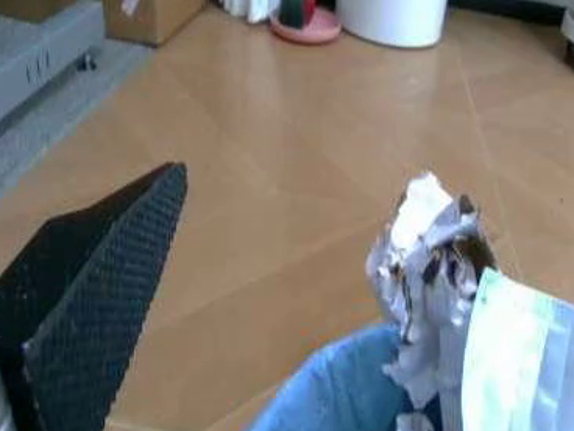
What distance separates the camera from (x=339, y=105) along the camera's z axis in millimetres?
1152

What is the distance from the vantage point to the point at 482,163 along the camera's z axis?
100.8 centimetres

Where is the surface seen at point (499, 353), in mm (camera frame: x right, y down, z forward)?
(109, 53, 250)

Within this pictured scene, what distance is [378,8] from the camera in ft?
4.697

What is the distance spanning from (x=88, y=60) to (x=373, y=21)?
76.8cm

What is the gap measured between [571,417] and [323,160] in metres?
0.744

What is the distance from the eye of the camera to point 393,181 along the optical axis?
0.927 m

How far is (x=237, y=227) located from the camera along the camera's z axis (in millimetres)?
802

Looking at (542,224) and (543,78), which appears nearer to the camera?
(542,224)

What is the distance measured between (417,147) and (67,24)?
742 mm

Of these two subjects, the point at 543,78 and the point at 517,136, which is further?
the point at 543,78

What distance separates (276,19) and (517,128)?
70.6 centimetres

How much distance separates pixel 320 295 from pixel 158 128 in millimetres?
470

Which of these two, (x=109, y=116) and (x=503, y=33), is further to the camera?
(x=503, y=33)

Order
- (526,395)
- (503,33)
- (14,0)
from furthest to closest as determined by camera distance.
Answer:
(503,33) → (14,0) → (526,395)

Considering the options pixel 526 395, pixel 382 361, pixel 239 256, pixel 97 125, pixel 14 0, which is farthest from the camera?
pixel 14 0

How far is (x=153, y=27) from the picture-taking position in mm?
1274

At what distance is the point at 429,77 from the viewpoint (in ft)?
4.344

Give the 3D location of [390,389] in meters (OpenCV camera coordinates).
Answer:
(0.064, 0.080, 0.309)

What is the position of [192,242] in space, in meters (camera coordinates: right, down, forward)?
(-0.136, 0.029, 0.773)

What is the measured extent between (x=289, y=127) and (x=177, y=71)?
1.067 ft

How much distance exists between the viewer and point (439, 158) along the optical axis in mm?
1006

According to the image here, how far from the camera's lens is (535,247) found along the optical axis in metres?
0.812
